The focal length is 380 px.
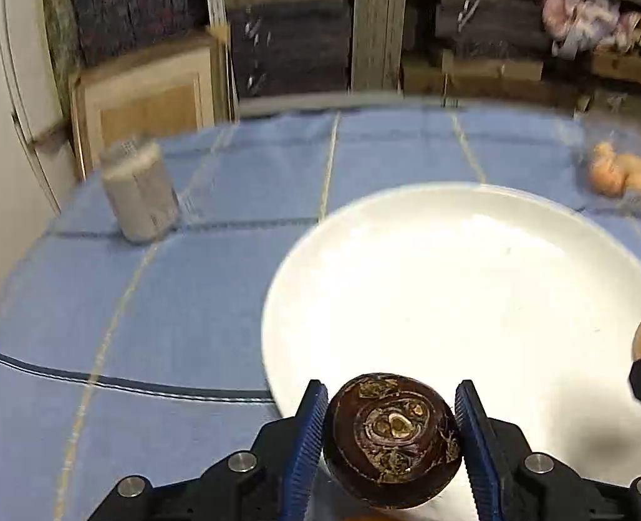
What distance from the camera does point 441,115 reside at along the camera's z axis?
485mm

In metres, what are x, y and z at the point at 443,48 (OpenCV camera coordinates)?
(0.367, -0.708, 1.080)

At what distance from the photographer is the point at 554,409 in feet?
0.555

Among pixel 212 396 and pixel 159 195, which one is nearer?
pixel 212 396

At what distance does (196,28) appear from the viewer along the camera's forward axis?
43.49 inches

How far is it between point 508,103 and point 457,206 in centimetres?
107.4

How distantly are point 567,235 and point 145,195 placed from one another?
354 millimetres

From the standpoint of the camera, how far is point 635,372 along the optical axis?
0.095 m

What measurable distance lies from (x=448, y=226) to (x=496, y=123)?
275 millimetres

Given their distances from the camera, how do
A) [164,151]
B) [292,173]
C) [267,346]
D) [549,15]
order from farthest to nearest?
1. [549,15]
2. [164,151]
3. [292,173]
4. [267,346]

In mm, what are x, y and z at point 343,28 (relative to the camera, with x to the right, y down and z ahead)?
(39, -743, 1068)

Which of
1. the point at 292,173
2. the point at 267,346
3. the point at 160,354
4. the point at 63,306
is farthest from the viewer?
the point at 292,173

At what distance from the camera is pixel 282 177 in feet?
1.305

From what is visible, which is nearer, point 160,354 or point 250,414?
point 250,414

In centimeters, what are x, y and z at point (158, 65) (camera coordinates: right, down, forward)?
(-55.6, -63.6, 106.7)

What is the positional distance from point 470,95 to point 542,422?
1191 millimetres

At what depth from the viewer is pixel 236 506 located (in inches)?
2.48

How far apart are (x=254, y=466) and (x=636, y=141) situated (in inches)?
17.92

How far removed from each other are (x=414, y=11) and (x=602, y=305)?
4.226 feet

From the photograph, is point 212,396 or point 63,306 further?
point 63,306

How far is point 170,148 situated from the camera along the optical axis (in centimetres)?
50.5

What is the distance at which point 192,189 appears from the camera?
40.8 centimetres

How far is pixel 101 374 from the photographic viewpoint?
0.772 feet
